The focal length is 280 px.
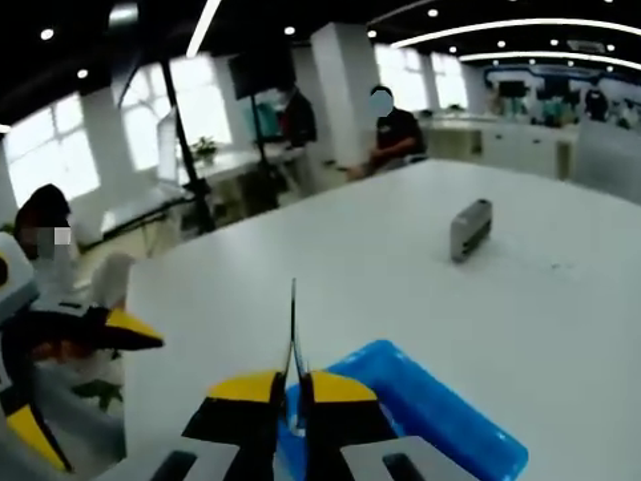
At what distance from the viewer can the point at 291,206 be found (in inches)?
31.80

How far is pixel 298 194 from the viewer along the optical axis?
2.416 metres

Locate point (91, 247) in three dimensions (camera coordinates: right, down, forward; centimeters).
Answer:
(-343.9, 13.8, 323.6)

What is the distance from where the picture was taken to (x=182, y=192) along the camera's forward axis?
0.722m

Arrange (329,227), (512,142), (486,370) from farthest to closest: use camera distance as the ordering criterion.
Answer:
(512,142), (329,227), (486,370)

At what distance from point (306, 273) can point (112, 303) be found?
0.807 m

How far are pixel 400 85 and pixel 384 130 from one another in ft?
10.934

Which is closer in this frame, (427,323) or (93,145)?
(427,323)

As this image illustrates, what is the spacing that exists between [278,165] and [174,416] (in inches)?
88.20

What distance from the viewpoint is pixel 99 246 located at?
322.7 cm

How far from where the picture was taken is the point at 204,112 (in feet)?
11.839

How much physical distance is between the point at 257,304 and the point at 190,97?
13.626ft

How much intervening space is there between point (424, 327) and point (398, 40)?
5.741 meters

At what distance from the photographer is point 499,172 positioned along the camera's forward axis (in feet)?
2.728

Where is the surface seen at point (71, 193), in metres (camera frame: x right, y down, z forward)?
(-3.607, -0.678, 2.883)

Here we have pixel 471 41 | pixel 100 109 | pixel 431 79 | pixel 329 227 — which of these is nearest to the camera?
pixel 329 227

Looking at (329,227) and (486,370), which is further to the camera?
(329,227)

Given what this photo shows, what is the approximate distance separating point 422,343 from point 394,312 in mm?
64

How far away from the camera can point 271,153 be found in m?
2.211

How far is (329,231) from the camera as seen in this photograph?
604mm

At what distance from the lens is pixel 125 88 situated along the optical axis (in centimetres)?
62.4

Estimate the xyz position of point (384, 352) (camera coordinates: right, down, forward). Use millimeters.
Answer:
(57, 97, 227)

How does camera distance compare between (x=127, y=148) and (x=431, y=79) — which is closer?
(x=127, y=148)
